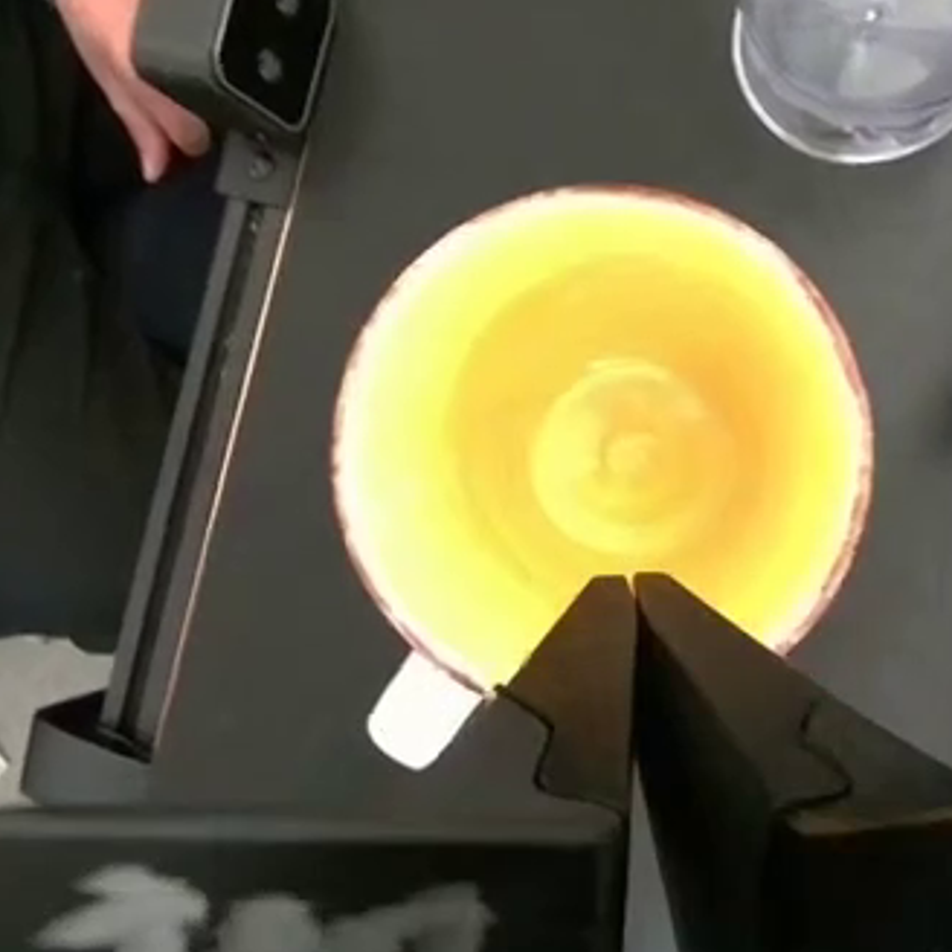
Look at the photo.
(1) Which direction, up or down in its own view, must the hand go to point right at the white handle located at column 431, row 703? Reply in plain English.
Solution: To aim directly at the white handle located at column 431, row 703, the end effector must shift, in its own camera frame, down.
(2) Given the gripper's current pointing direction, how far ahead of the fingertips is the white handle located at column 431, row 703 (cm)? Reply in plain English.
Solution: The remaining forward travel before the fingers are even with the white handle located at column 431, row 703 is 4.9 centimeters.
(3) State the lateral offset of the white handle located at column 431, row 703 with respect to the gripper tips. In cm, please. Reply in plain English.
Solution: Compared with the fingertips, the white handle located at column 431, row 703 sits off to the side by 3.0 centimeters left.
